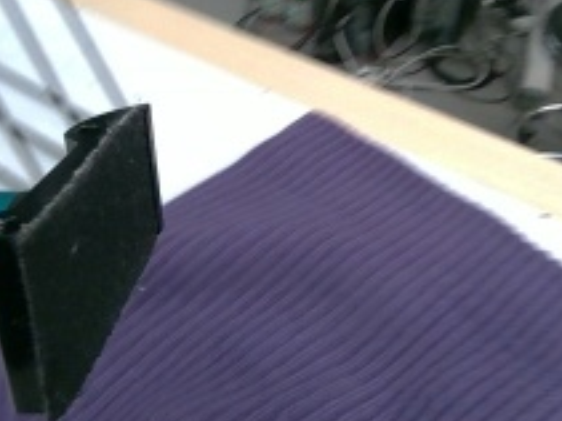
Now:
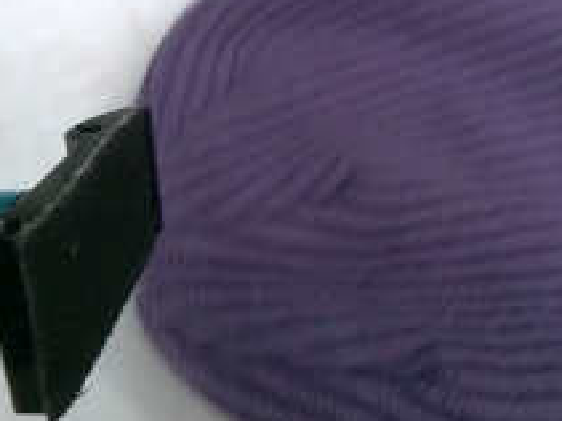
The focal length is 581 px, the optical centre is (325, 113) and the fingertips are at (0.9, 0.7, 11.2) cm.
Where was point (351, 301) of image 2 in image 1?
out of view
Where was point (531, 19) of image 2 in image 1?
[271, 244]
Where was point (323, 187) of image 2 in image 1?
out of view
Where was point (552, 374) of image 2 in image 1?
out of view
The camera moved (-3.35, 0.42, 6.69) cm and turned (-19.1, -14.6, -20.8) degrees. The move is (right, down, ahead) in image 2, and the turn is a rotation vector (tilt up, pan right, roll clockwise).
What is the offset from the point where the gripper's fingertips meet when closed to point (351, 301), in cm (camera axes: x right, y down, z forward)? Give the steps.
Match in image 1: out of view, so can't triangulate
Depth by eye ~ 15.6 cm
Right of the camera = (x - centre x) * depth / focal length = (351 - 325) * 15.6 / 581 = 0.7 cm
Down from the camera = (y - centre y) * depth / focal length = (301 - 113) * 15.6 / 581 = 5.0 cm
Offset = (right, down, depth) - fingertips = (0.7, 5.0, 15.6) - (0.9, 0.7, 11.2) = (-0.2, 4.3, 4.4) cm
Between the fingers? no
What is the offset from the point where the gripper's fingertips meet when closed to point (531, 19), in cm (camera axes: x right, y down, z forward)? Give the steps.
Match in image 1: (271, 244)
Lens distortion: small
Corrected for the turn = (271, 244) rotated by (19.1, 14.6, 20.8) degrees = (410, 51)
Shift in x = 410 - 531 = -121 px
Pixels from centre = 410 - 325 = 85 px
Depth = (focal length * move right - pixels from centre * move ahead) / shift = (581 * (-3.35) - 85 * 6.69) / (-121) = (-1946.35 - 568.65) / (-121) = -2515 / (-121) = 20.8 cm
Right of the camera = (x - centre x) * depth / focal length = (531 - 325) * 20.8 / 581 = 7.4 cm
Down from the camera = (y - centre y) * depth / focal length = (19 - 113) * 20.8 / 581 = -3.4 cm
Offset = (right, down, depth) - fingertips = (7.4, -3.4, 20.8) - (0.9, 0.7, 11.2) = (6.5, -4.1, 9.6) cm
Between the fingers? no
